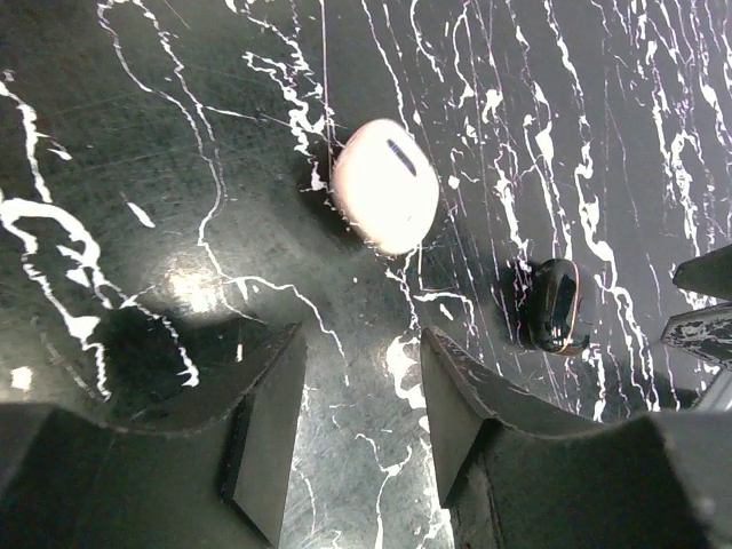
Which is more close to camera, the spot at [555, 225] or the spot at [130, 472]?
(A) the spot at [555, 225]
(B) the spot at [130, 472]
(B)
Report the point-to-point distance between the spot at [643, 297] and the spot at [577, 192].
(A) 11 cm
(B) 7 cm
(A)
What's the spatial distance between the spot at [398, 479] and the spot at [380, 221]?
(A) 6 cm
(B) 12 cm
(B)
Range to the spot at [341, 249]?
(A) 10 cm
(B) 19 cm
(B)
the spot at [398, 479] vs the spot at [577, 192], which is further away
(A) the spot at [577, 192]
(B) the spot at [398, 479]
(A)
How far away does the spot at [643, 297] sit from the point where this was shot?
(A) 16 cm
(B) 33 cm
(B)
